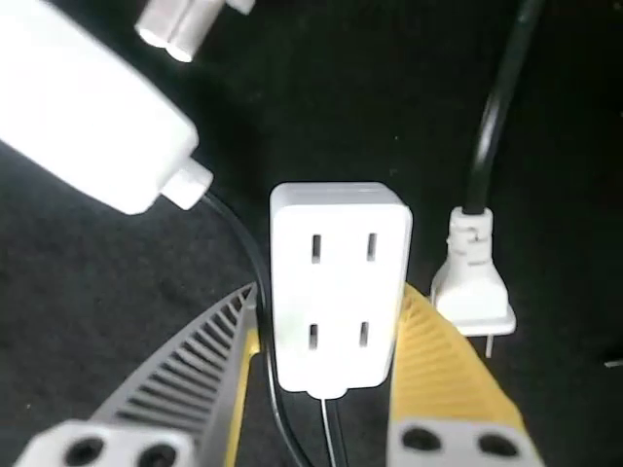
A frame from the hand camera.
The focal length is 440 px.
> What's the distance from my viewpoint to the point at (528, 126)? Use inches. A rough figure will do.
approximately 4 in
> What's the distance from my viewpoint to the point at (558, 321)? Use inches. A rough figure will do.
approximately 5 in
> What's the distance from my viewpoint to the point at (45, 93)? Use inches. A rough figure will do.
approximately 3 in
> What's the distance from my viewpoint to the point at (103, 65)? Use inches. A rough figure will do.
approximately 3 in
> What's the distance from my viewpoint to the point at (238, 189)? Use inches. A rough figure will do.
approximately 5 in
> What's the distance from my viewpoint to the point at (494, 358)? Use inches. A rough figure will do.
approximately 6 in
